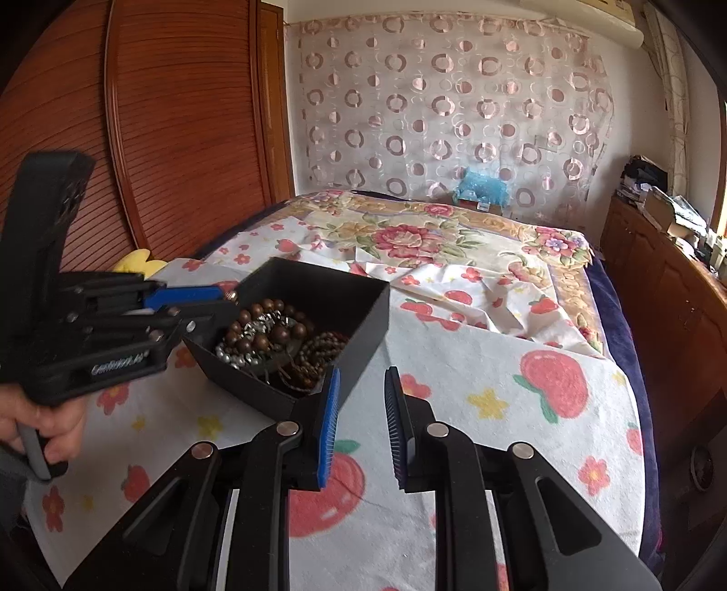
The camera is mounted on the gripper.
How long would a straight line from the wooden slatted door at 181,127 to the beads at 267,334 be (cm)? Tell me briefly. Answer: approx 100.0 centimeters
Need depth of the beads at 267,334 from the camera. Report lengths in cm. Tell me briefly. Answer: I'd say 22.1 centimeters.
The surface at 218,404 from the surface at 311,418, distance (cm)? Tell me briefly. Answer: Roughly 16.5 centimeters.
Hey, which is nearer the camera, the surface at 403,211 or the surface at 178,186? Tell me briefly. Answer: Going with the surface at 178,186.
